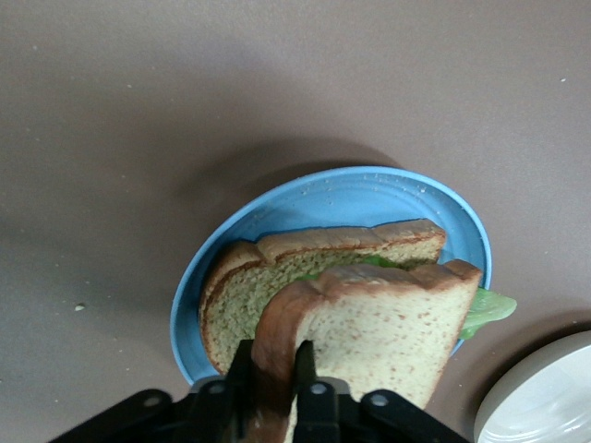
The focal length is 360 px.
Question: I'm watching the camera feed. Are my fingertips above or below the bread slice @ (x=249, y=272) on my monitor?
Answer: In the picture, the fingertips are below the bread slice @ (x=249, y=272).

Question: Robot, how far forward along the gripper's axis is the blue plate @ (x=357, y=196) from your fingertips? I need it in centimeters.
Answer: Something like 4.3cm.

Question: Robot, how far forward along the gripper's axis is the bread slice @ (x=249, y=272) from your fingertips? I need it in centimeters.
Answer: Something like 2.9cm.

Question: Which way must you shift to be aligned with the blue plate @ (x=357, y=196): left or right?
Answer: Right, that's it.

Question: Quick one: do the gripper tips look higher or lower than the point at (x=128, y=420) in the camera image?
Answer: In the camera image, the gripper tips appear higher than the point at (x=128, y=420).

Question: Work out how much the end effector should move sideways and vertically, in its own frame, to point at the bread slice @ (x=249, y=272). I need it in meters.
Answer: You'd move 0.015m left and 0.035m up.

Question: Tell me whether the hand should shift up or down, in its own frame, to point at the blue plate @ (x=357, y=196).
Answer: Move up.

